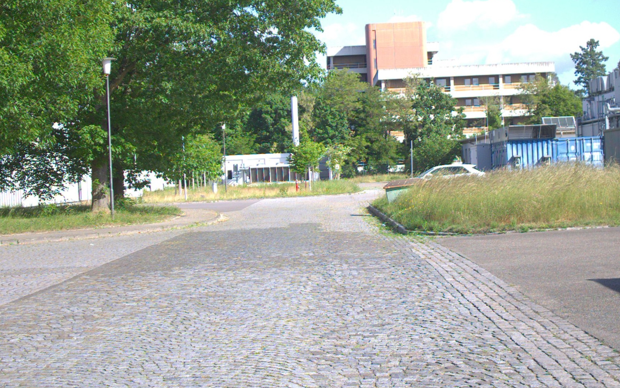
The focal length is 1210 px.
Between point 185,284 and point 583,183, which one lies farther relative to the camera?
point 583,183

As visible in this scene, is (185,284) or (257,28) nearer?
(185,284)

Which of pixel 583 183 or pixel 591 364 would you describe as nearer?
pixel 591 364

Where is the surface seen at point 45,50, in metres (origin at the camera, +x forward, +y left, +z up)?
(31.21, 6.81, 3.68)

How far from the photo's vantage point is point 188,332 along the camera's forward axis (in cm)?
1184

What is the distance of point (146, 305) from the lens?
14303 mm

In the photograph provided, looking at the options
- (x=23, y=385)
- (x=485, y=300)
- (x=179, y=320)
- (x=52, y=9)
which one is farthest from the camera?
(x=52, y=9)

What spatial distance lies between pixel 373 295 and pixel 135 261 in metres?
8.15

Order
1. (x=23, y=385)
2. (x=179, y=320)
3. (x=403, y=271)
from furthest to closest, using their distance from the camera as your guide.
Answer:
(x=403, y=271)
(x=179, y=320)
(x=23, y=385)

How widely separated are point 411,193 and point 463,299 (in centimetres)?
2885

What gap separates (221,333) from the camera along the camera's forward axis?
38.6 ft

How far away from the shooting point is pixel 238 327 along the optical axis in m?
12.1

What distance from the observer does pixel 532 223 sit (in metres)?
27.3

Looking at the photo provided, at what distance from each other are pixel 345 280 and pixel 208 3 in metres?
31.7

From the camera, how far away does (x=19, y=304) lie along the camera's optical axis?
49.7 feet

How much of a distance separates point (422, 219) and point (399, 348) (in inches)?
810

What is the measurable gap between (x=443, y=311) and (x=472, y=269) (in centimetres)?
547

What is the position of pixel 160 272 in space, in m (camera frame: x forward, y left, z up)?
(19.15, 2.36, -1.24)

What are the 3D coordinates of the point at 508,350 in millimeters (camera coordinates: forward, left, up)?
(10272, -1682, -1314)

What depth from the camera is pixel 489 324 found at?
472 inches

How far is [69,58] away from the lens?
109ft

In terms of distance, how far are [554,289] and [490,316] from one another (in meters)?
2.45

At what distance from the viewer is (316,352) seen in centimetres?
1045
